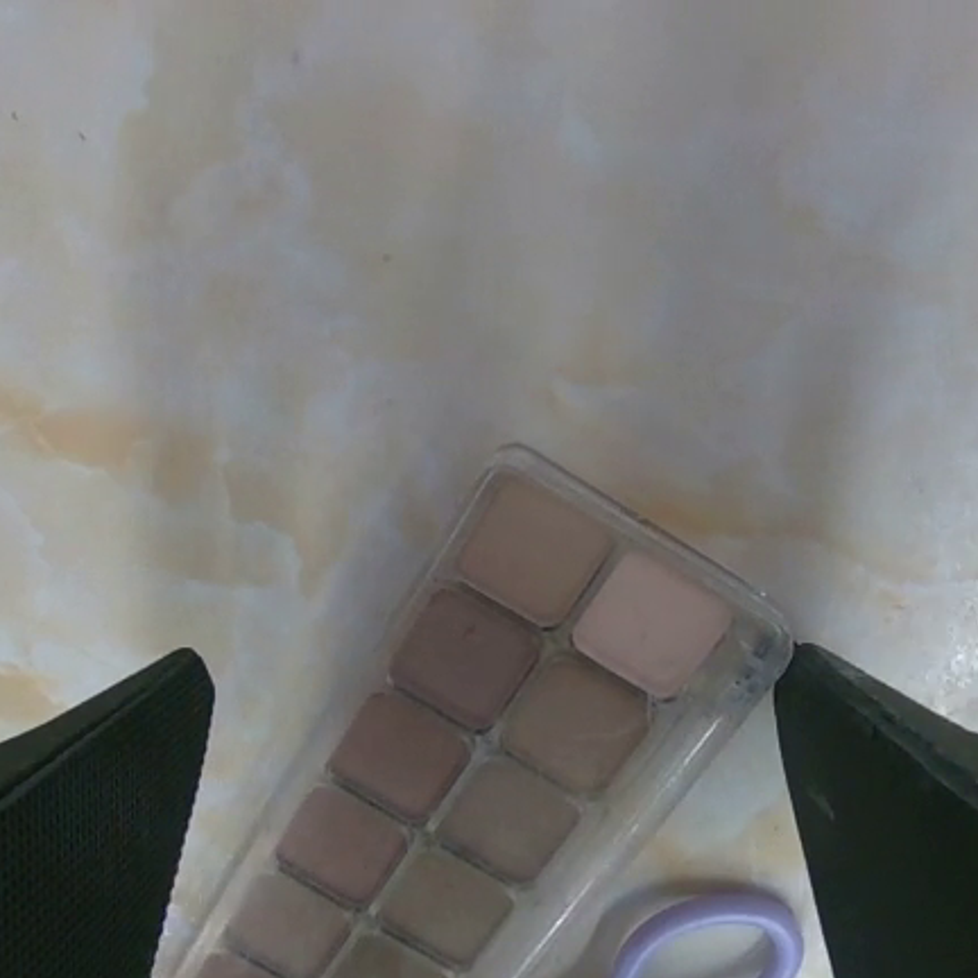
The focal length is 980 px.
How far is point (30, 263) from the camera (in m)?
0.15
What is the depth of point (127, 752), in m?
0.12
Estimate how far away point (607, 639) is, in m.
0.15
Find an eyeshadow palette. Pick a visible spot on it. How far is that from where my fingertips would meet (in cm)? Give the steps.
Where the fingertips would meet: pixel (491, 671), depth ≈ 14.9 cm
Eyeshadow palette: pixel (578, 662), depth ≈ 15.6 cm
Ahead = object depth − fingertip depth = 15.6 − 14.9 = 0.7 cm
Right of the fingertips ≈ 1.4 cm
Down from the fingertips ≈ 0.0 cm
Total distance = √(ahead² + right² + down²) = √(0.7² + 1.4² + 0.0²) = 1.6 cm
